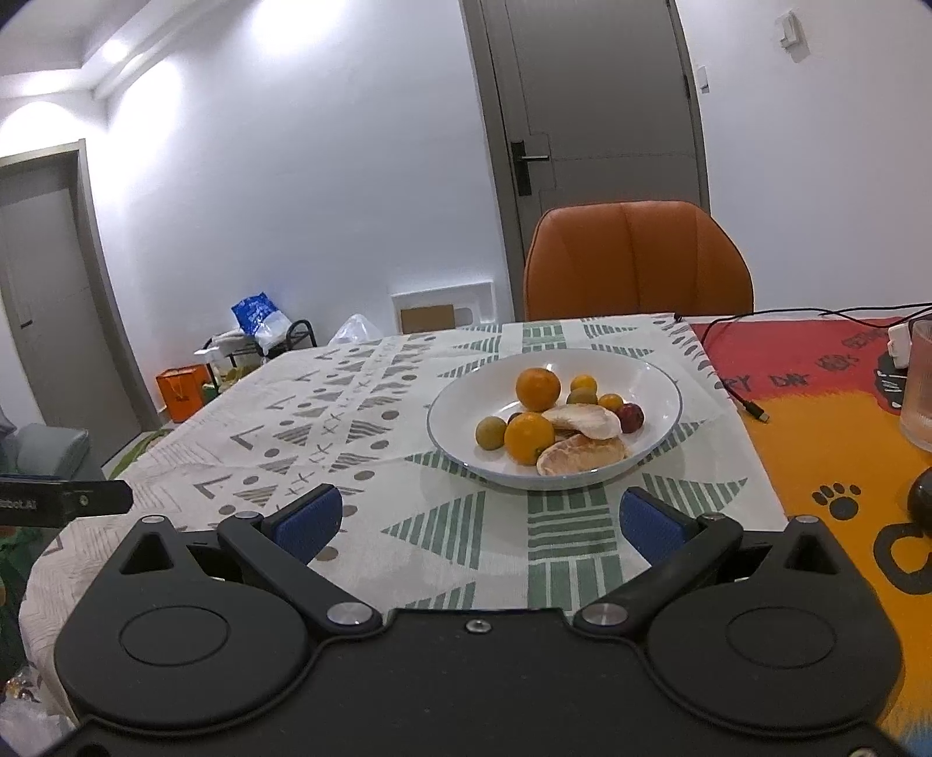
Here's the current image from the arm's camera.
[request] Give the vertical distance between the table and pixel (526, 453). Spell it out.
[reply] two centimetres
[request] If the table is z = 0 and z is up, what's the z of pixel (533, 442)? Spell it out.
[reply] three centimetres
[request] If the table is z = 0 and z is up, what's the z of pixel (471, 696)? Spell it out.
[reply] sixteen centimetres
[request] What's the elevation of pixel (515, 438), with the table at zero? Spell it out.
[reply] three centimetres
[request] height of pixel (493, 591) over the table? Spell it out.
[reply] zero centimetres
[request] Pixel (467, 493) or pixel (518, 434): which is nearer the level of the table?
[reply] pixel (467, 493)
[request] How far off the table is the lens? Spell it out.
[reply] twenty-one centimetres
